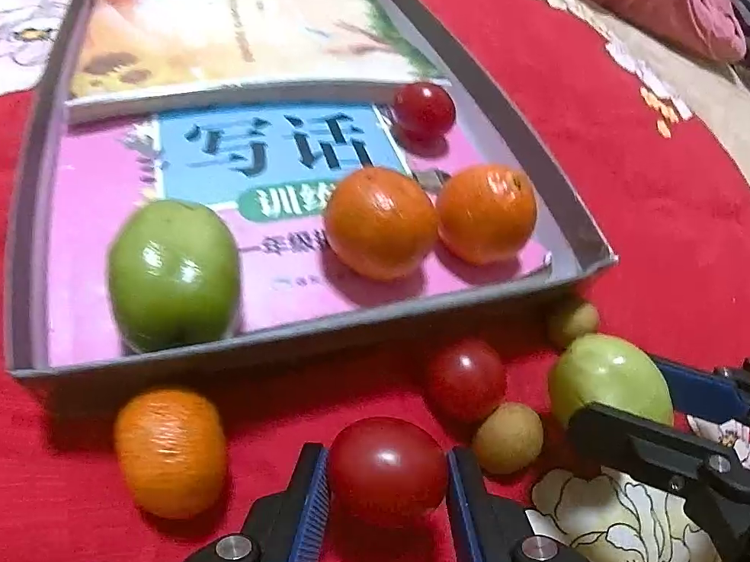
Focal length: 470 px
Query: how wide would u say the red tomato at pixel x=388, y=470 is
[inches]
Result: 1.1 inches
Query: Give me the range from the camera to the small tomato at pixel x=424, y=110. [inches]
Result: 8.3 inches
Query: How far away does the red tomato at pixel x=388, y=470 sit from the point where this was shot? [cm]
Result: 10.7 centimetres
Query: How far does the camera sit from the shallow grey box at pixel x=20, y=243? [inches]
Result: 4.5 inches
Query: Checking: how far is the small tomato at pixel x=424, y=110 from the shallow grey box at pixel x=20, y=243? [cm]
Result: 18.5 centimetres
